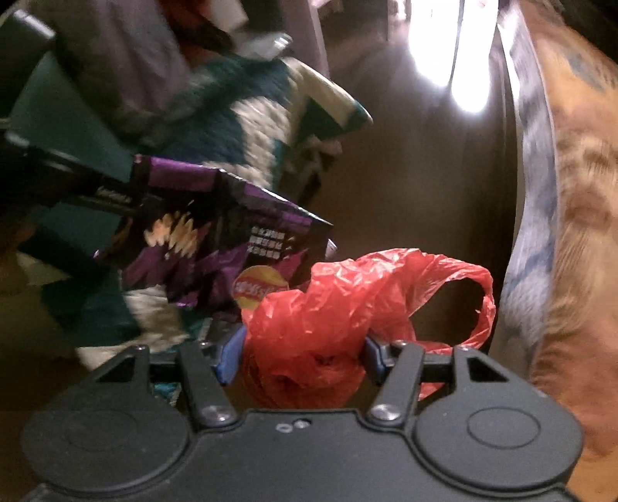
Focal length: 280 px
Compared to the spot at (196, 321), how much farther from the lens is the spot at (432, 251)? (in cm) Digits only.
20.6

depth from camera for the spot at (444, 43)
(in cm) Digits only.
97.3

What's the z-distance of the spot at (96, 306) from the camera? (in cm) Digits only.
34.1

Report the depth value at the spot at (316, 356). (in cm) Digits only.
11.7

What is the distance between the camera and the spot at (296, 101)? (in cm) Digits only.
48.8

Checking: how far is the spot at (432, 251) from the spot at (316, 356)? (in cm) Digits only.
64.7

Please tell me the depth of the spot at (97, 94) as seen from the camera. (in cm) Digits only.
33.1

Compute the norm of the vector from the spot at (444, 43) to the spot at (97, 94). (in cm) Digits only.
146.1

